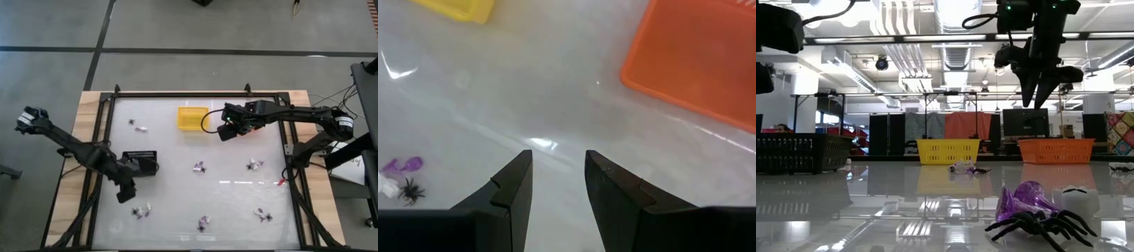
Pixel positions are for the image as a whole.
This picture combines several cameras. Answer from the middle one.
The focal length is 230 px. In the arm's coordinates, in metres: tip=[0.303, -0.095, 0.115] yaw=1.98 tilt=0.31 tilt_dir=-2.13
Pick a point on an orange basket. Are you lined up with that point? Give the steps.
Orange basket: pixel (705, 63)
Going straight down, the gripper lands at: (575, 130)
Error right in the picture: about 0.115 m
Error up in the picture: about 0.064 m
Picture right, in the arm's axes = (cos(yaw), sin(yaw)) = (cos(1.98), sin(1.98)) = (-0.398, 0.917)
Picture up, in the arm's axes = (-sin(yaw), cos(yaw)) = (-0.917, -0.398)
Move = error right * picture right + error up * picture up = 0.115 * (-0.398, 0.917) + 0.064 * (-0.917, -0.398) = (-0.104, 0.080) m
Goal = tip + move = (0.303, -0.095) + (-0.104, 0.080) = (0.199, -0.015) m
Length of the move = sqrt((-0.104)^2 + 0.080^2) = 0.131 m
Lined up (within 0.02 m)? 0.131 >= 0.02, so no
